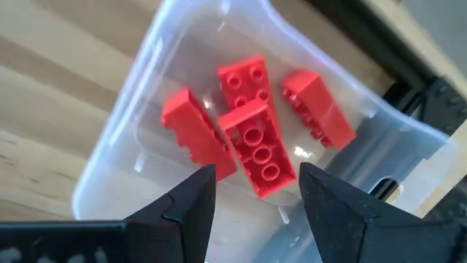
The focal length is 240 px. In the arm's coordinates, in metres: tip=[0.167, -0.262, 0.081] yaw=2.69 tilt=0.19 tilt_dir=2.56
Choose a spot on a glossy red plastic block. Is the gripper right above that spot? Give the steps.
Glossy red plastic block: at (184, 117)
Spot straight below the gripper: (241, 135)
Offset right in the image ≈ -0.036 m
Offset up in the image ≈ 0.009 m
Image right, in the arm's axes = (cos(yaw), sin(yaw)) = (cos(2.69), sin(2.69)) = (-0.900, 0.436)
Image up, in the arm's axes = (-sin(yaw), cos(yaw)) = (-0.436, -0.900)
Move = offset right * image right + offset up * image up = -0.036 * (-0.900, 0.436) + 0.009 * (-0.436, -0.900) = (0.028, -0.024) m
New position = tip + move = (0.167, -0.262) + (0.028, -0.024) = (0.195, -0.286) m
Length of the move = sqrt(0.028^2 + (-0.024)^2) = 0.037 m
Lined up (within 0.02 m)? 0.037 >= 0.02, so no
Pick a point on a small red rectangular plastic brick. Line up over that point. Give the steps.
Small red rectangular plastic brick: at (307, 94)
Spot straight below the gripper: (241, 135)
Offset right in the image ≈ 0.048 m
Offset up in the image ≈ 0.021 m
Image right, in the arm's axes = (cos(yaw), sin(yaw)) = (cos(2.69), sin(2.69)) = (-0.900, 0.436)
Image up, in the arm's axes = (-sin(yaw), cos(yaw)) = (-0.436, -0.900)
Move = offset right * image right + offset up * image up = 0.048 * (-0.900, 0.436) + 0.021 * (-0.436, -0.900) = (-0.052, 0.002) m
New position = tip + move = (0.167, -0.262) + (-0.052, 0.002) = (0.115, -0.260) m
Length of the move = sqrt((-0.052)^2 + 0.002^2) = 0.052 m
Lined up to begin with (within 0.02 m)? 0.052 >= 0.02, so no
